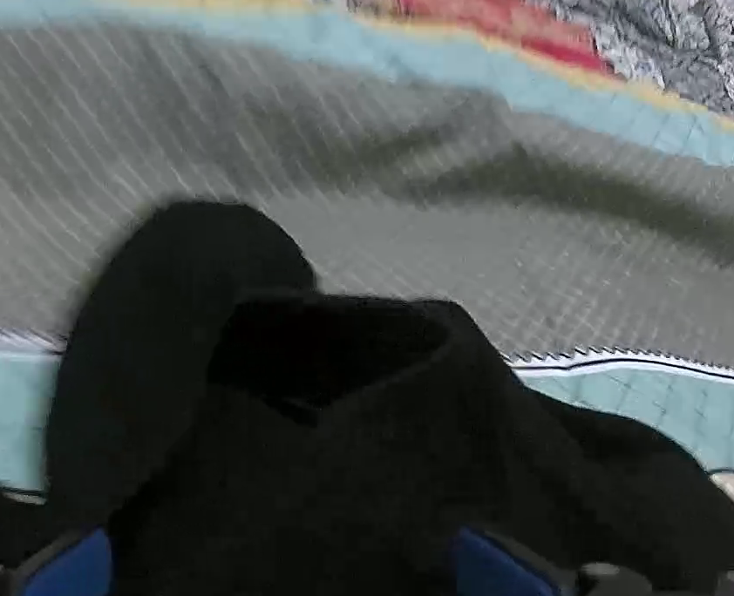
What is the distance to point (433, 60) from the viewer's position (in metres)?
0.47

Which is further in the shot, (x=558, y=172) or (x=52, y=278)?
(x=558, y=172)

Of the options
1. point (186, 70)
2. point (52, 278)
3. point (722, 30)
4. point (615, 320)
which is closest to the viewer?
point (52, 278)

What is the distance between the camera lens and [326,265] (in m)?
0.40

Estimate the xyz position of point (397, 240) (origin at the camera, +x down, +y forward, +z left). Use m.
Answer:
(-0.038, 0.427, -0.020)

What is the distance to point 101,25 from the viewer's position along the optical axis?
383 millimetres

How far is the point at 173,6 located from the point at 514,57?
0.932ft

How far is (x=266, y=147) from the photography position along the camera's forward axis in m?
0.40

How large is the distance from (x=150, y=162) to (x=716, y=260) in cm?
45.3

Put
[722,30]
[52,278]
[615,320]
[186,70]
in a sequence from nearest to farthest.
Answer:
[52,278], [186,70], [615,320], [722,30]

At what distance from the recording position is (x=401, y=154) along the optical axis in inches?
16.59

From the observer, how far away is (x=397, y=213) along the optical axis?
429 millimetres

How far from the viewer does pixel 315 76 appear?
417 millimetres

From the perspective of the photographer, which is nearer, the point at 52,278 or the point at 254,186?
the point at 52,278

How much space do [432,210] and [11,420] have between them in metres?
0.29

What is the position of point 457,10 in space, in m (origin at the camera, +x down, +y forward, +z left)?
(-0.305, 0.637, -0.100)

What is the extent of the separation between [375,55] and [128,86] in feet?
0.59

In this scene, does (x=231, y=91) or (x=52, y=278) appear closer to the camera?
(x=52, y=278)

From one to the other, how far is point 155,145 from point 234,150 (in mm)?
49

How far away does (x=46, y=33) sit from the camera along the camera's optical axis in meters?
0.37

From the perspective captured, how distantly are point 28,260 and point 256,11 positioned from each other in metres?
0.27

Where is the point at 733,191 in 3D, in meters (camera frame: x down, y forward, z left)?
(-0.106, 0.521, -0.333)

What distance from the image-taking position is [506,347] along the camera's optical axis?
0.39 m
